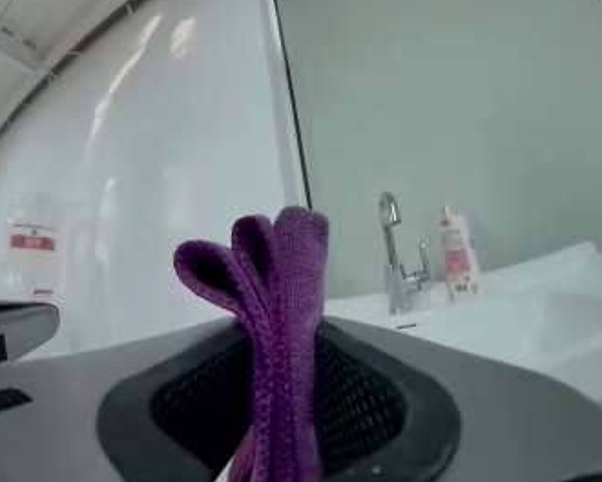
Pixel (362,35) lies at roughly 90 centimeters from the camera.
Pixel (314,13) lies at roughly 98 centimeters from the camera.
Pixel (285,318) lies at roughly 9 centimeters from the camera.
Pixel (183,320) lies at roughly 88 centimeters from the camera.
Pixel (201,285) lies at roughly 10 centimeters from the camera.
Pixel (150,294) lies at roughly 94 centimeters from the camera.
